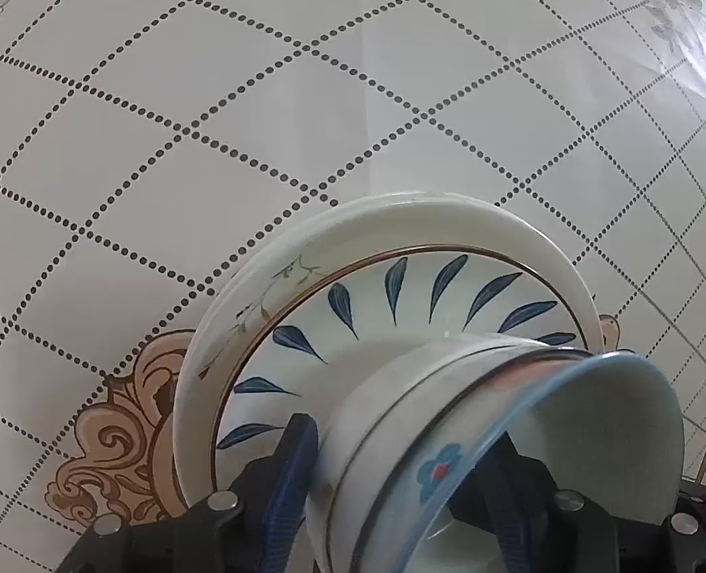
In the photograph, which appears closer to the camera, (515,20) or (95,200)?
(95,200)

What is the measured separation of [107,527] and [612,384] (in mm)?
140

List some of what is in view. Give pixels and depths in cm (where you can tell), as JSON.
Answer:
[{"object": "patterned table", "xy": [195, 101], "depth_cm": 14.5}, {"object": "blue-leaf plate", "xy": [393, 305], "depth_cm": 15.2}, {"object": "nested bowls", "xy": [459, 463]}]

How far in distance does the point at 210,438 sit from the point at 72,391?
0.281 ft

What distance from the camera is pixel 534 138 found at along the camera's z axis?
182 millimetres

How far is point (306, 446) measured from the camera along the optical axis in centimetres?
10.8

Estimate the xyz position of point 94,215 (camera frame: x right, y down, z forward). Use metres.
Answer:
(-0.109, -0.032, 0.143)

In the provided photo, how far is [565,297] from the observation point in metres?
0.151

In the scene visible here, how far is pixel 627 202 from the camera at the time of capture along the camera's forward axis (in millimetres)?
205

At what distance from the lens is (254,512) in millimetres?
74

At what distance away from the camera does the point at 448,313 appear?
16.0 cm

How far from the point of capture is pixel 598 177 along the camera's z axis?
0.196 meters

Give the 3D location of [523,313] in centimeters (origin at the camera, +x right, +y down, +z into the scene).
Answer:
(7.3, 1.1, 16.1)

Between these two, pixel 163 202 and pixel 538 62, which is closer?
pixel 163 202

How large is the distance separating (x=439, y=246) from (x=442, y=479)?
81 mm

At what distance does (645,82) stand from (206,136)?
0.880 ft

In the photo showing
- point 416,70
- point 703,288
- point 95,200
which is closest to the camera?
point 95,200

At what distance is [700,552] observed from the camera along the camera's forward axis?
41 millimetres
